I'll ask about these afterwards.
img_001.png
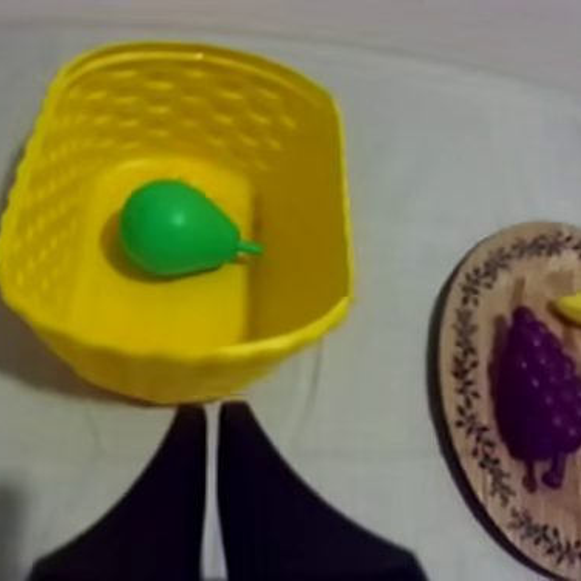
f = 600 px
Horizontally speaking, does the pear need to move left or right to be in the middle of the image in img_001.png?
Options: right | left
right
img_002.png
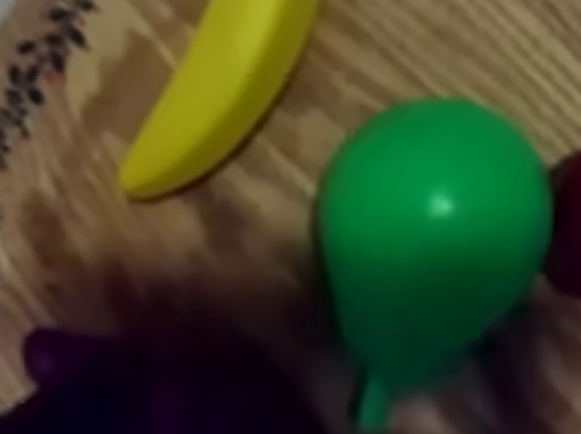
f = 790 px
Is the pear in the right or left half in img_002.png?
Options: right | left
right
